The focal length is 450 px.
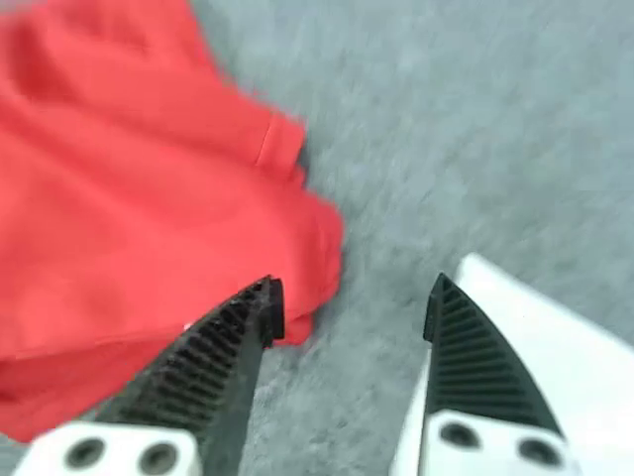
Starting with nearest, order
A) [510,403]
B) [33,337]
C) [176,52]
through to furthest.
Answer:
[510,403]
[33,337]
[176,52]

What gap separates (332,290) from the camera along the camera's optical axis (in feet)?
0.715

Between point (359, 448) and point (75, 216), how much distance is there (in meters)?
0.170

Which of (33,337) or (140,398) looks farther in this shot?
(33,337)

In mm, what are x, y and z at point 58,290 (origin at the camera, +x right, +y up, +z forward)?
(-112, -26, 200)

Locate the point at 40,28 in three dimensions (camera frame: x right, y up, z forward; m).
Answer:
(-0.126, 0.094, 0.208)

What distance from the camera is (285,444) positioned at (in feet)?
0.691

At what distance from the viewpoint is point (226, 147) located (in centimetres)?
21.9

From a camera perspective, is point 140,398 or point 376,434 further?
point 376,434

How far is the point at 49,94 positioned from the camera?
20.8 centimetres

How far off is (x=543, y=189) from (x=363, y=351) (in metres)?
0.132

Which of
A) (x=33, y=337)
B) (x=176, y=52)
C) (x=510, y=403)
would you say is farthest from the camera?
(x=176, y=52)

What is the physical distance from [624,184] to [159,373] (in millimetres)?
270

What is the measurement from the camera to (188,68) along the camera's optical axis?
0.713ft

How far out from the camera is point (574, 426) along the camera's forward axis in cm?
21.4

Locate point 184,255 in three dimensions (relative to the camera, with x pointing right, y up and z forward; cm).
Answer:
(-5.9, -1.1, 20.9)

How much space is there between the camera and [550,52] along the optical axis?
253 mm

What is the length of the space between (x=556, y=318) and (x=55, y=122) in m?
0.256

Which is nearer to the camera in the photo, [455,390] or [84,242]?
[455,390]

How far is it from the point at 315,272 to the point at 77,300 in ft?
0.350

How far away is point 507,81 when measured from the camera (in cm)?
24.8

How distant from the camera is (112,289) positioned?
204mm

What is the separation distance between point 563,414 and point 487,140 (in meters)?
0.141
